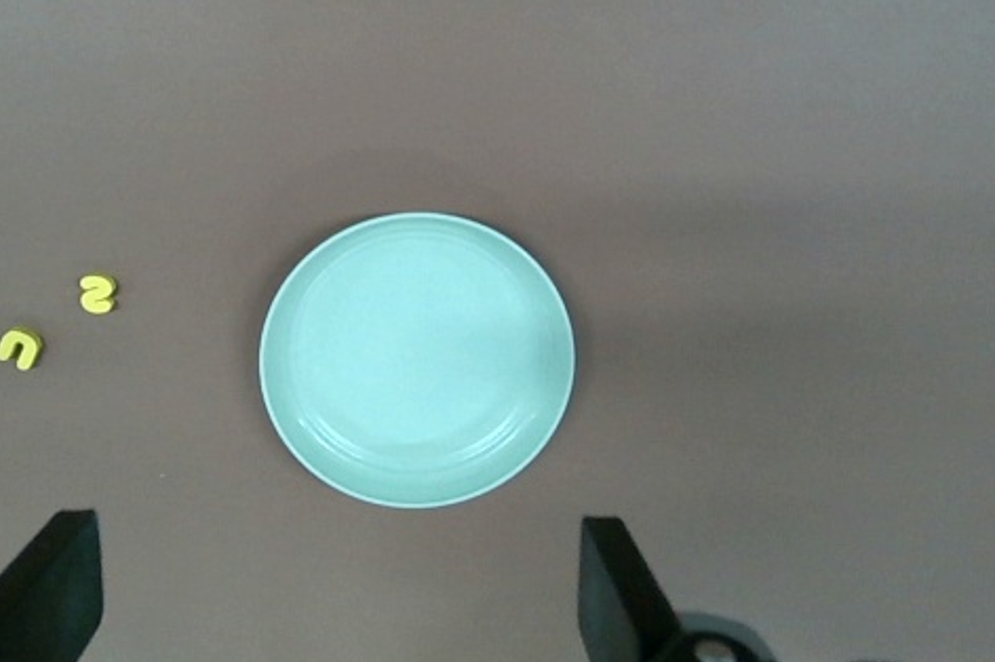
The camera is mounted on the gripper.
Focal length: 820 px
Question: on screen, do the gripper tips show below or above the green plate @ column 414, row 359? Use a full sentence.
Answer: The gripper tips appear below the green plate @ column 414, row 359 in the image.

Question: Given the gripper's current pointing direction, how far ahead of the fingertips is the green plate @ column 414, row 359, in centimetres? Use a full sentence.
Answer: Moving straight along its axis, the tool tip reaches the level of the green plate @ column 414, row 359 after 36.3 centimetres.

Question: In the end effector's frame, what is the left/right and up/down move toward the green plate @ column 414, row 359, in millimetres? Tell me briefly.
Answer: The gripper should go 22 millimetres right and 62 millimetres down.

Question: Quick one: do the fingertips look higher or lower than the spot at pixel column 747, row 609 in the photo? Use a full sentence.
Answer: The fingertips are higher in the photo.

